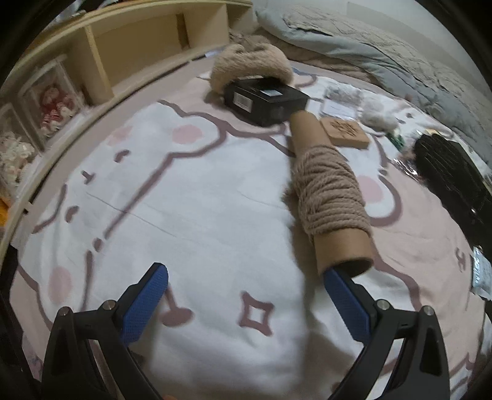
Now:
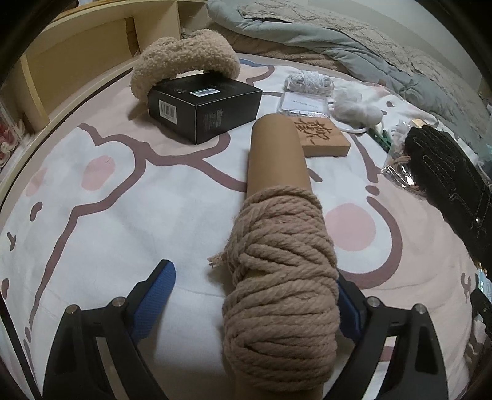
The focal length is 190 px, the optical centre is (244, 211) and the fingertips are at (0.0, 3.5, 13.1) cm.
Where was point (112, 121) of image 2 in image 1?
[189, 101]
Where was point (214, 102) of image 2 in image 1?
[280, 101]
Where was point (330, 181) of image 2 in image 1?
[354, 161]
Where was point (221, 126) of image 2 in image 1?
[281, 118]
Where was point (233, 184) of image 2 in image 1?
[288, 153]
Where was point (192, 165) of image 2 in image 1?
[263, 139]
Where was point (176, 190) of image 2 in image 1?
[253, 151]
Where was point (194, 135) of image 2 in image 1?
[262, 121]
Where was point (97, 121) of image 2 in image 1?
[175, 100]
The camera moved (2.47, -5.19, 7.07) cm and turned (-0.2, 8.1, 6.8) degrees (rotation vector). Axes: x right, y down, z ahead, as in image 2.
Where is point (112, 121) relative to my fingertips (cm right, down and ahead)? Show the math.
Match in image 1: (189, 101)
Lens distortion: too large to triangulate
Estimated depth: about 18.4 cm
Right of the camera: about -17.4 cm
Down from the camera: about -11.9 cm
Offset = (right, down, depth) - fingertips = (-17.4, -11.9, 18.4) - (0.0, 3.5, 13.1) = (-17.4, -15.4, 5.3) cm
If I closed now, would that point be between the fingertips? no
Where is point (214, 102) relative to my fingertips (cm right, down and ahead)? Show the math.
Match in image 1: (280, 101)
Lens distortion: too large to triangulate
Estimated depth: about 15.0 cm
Right of the camera: about -2.7 cm
Down from the camera: about -9.9 cm
Offset = (right, down, depth) - fingertips = (-2.7, -9.9, 15.0) - (0.0, 3.5, 13.1) = (-2.7, -13.4, 1.9) cm
If I closed now, would that point be between the fingertips? no
